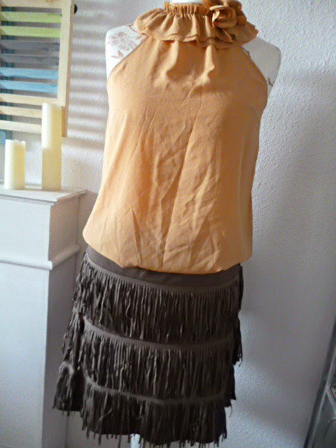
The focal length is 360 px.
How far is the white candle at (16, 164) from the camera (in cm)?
116.2
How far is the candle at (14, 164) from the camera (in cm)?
116.2
